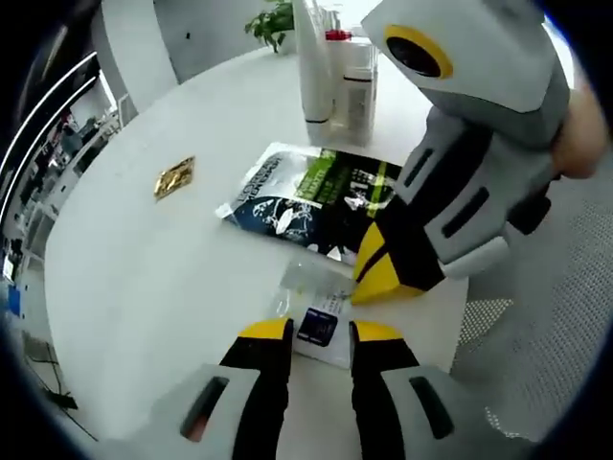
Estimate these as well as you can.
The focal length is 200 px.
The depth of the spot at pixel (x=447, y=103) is 0.062 m.
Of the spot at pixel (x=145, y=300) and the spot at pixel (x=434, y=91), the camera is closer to the spot at pixel (x=434, y=91).
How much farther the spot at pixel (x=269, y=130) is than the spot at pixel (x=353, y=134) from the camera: 0.048 m.
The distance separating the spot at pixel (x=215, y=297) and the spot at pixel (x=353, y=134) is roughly 0.210 m.
